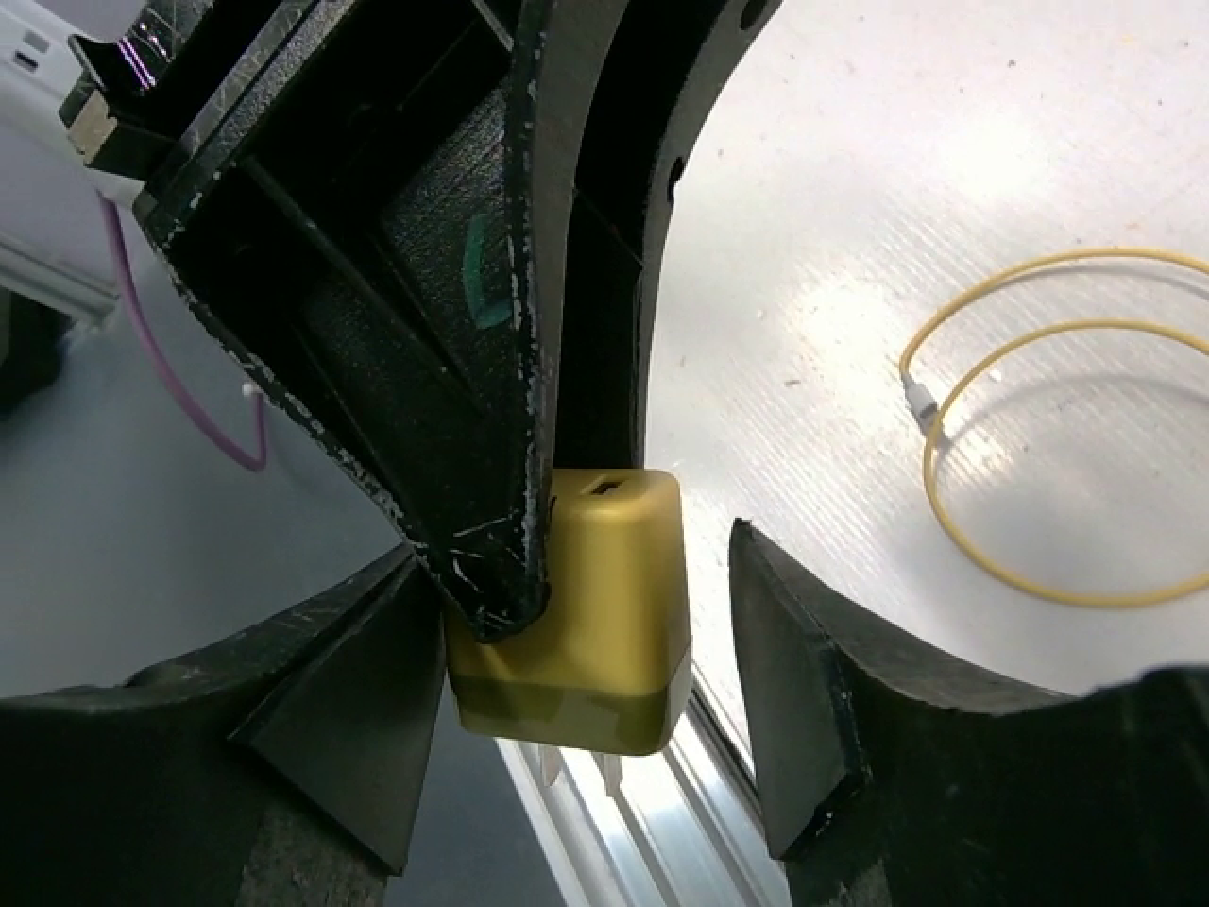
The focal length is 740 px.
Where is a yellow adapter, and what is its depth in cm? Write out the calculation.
Position in the image: (597, 679)
Edges: (568, 471), (568, 745)
Size in the image = 745 - 471 = 274 px
True size ≈ 4.5 cm
Distance from the camera = focal length * true size / size in the image = 740 * 4.5 / 274 = 12.2 cm
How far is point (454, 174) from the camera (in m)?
0.107
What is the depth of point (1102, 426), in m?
0.273
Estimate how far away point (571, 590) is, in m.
0.116
